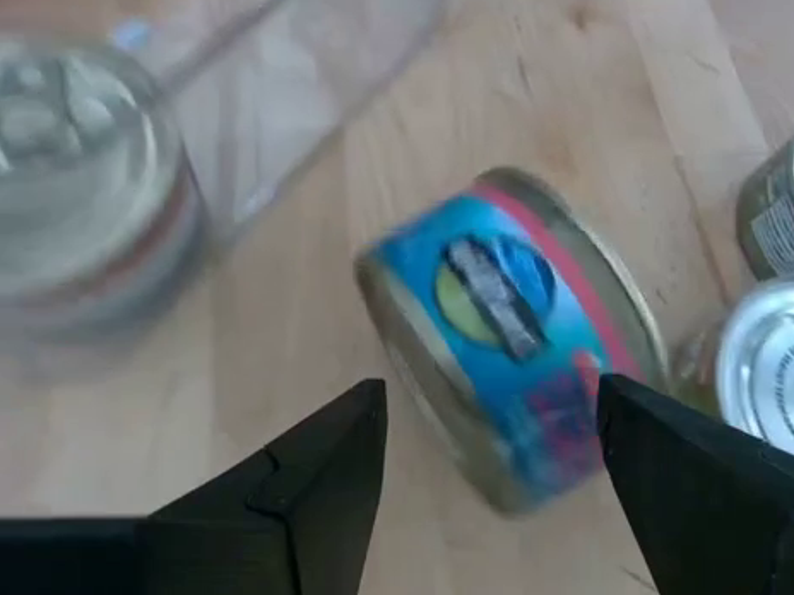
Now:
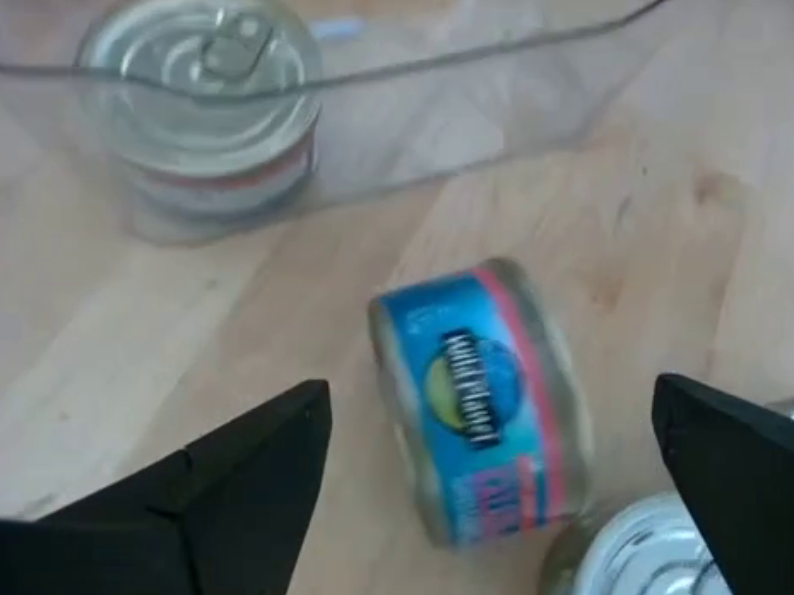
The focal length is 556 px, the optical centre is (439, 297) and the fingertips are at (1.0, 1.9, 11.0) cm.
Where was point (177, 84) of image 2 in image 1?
out of view
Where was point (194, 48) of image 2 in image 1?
out of view
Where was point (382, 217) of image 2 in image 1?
[302, 209]
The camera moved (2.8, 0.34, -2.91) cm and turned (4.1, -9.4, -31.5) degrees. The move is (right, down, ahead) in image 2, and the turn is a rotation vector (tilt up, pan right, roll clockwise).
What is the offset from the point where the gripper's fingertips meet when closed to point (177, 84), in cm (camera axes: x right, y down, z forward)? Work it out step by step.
Same point in image 1: out of view, so can't triangulate
Depth: about 19.8 cm
Right of the camera = (x - centre x) * depth / focal length = (177 - 439) * 19.8 / 556 = -9.3 cm
Down from the camera = (y - centre y) * depth / focal length = (84 - 297) * 19.8 / 556 = -7.6 cm
From the fingertips = (right, down, depth) - fingertips = (-9.3, -7.6, 19.8) - (1.0, 1.9, 11.0) = (-10.3, -9.5, 8.8) cm
Between the fingers? no
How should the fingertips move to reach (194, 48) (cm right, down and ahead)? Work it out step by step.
Same point in image 1: out of view, so can't triangulate
Depth: about 20.7 cm
Right of the camera: about -9.2 cm
Down from the camera: about -9.4 cm
From the fingertips = (right, down, depth) - fingertips = (-9.2, -9.4, 20.7) - (1.0, 1.9, 11.0) = (-10.2, -11.3, 9.7) cm
Between the fingers? no
